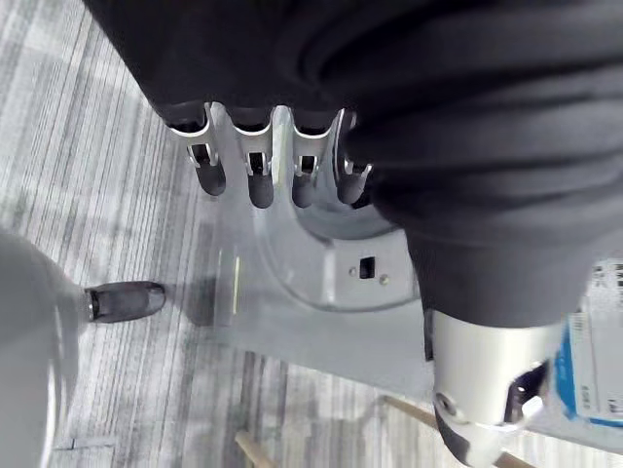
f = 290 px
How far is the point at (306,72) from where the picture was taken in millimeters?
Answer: 63 millimeters
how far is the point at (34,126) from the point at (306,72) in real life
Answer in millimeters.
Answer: 687 millimeters
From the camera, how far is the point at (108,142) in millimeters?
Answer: 559 millimeters
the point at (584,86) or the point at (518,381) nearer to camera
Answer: The point at (584,86)
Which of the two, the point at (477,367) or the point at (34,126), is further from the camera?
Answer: The point at (34,126)
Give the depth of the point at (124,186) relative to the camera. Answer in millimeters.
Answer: 560 millimeters
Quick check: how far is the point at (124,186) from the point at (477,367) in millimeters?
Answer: 644 millimeters
